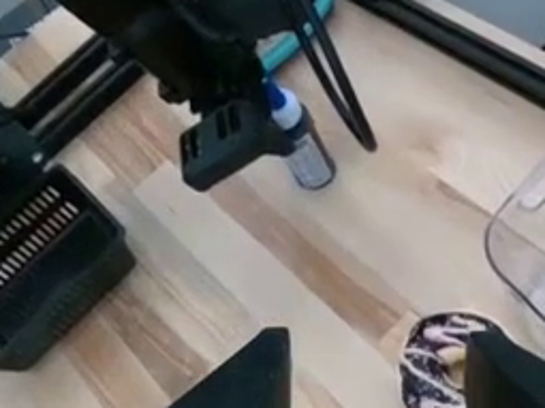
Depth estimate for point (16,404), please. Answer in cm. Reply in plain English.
Roughly 56.7cm from the viewpoint.

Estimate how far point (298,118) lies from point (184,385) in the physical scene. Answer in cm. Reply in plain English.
Around 21.7cm, point to point.

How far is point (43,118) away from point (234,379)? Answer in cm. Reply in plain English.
Roughly 67.8cm in a straight line.

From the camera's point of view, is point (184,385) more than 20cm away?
Yes.

